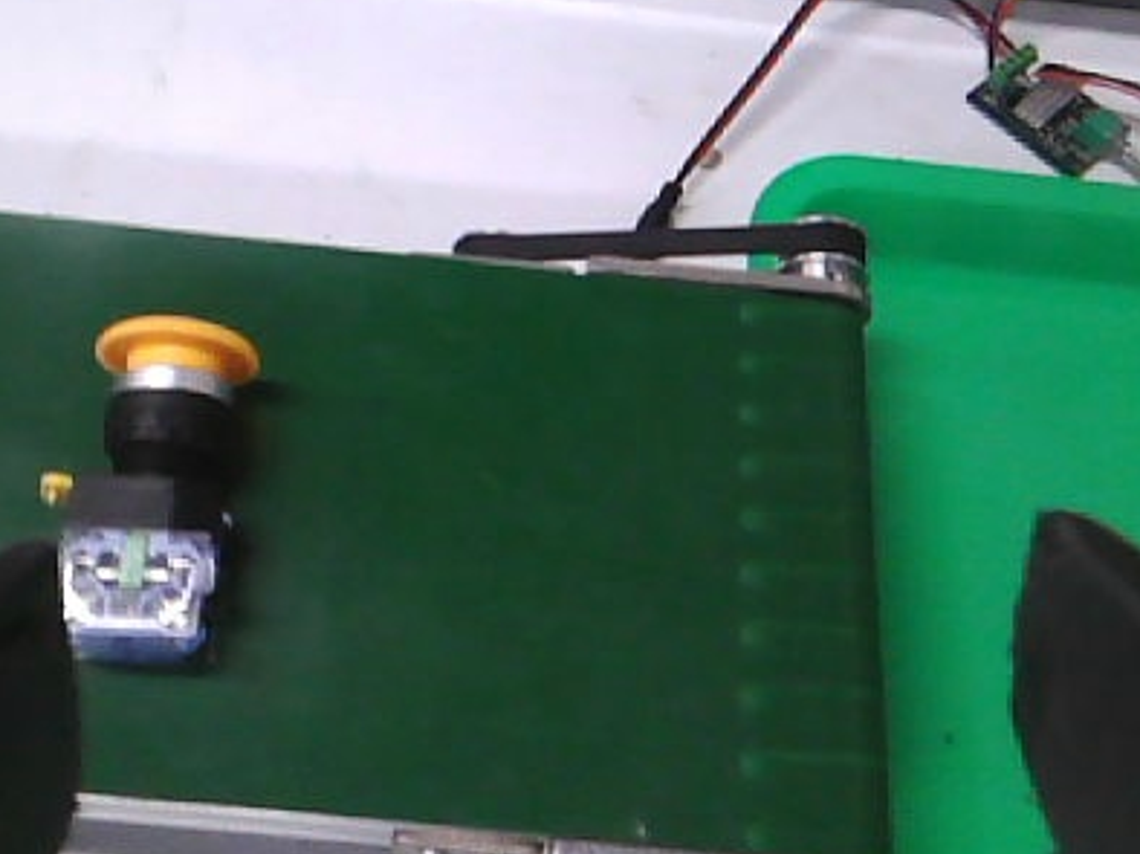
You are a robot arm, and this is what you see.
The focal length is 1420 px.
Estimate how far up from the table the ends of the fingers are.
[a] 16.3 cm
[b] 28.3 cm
[b]
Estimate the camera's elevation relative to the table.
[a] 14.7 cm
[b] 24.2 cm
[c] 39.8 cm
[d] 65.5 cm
[c]
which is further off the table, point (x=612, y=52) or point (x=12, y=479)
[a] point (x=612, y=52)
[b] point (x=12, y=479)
[b]
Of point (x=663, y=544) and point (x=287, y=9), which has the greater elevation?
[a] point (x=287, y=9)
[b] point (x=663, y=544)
[b]
